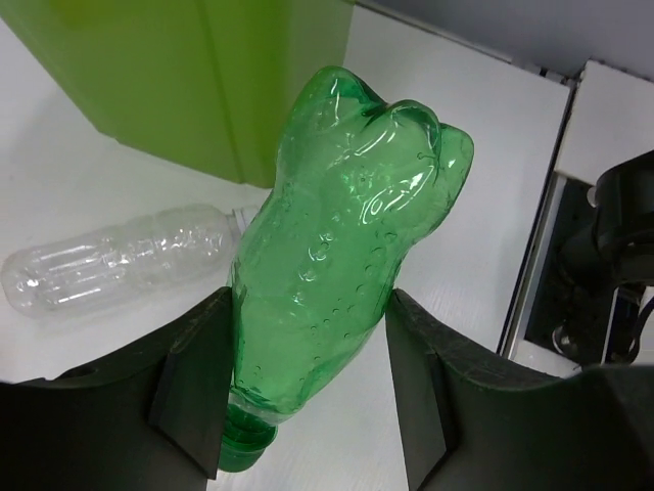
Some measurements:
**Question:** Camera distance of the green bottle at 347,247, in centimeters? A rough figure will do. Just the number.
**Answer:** 13

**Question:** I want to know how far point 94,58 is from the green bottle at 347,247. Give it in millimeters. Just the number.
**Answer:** 300

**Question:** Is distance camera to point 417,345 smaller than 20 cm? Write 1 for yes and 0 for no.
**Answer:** 1

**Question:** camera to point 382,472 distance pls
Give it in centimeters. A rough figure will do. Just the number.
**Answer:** 33

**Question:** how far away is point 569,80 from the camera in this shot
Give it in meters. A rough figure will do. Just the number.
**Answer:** 0.53

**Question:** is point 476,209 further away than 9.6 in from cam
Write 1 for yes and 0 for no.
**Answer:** 1

